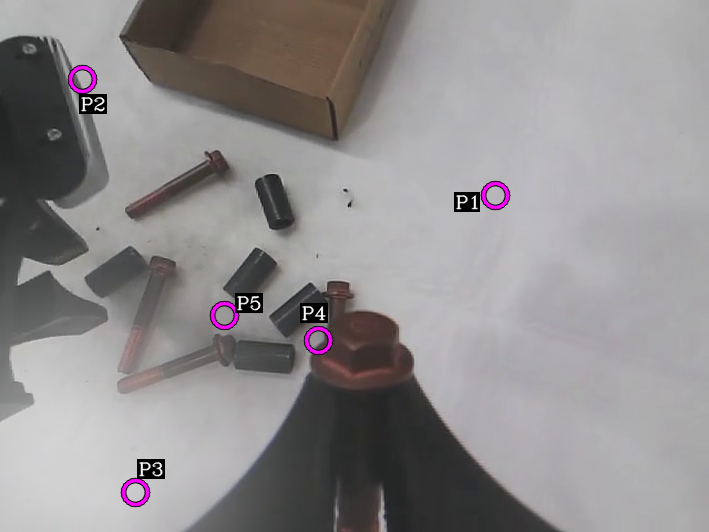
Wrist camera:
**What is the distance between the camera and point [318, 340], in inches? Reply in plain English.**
Depth: 13.5 inches.

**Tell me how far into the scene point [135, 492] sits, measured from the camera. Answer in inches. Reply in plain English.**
Approximately 12.6 inches.

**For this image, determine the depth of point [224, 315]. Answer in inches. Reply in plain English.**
Its depth is about 13.8 inches.

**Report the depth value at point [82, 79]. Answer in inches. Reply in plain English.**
16.1 inches or so.

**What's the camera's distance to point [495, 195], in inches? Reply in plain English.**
Approximately 14.4 inches.

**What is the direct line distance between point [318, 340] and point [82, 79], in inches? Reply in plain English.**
Looks like 10.5 inches.

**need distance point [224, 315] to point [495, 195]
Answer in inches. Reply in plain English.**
Approximately 7.7 inches.

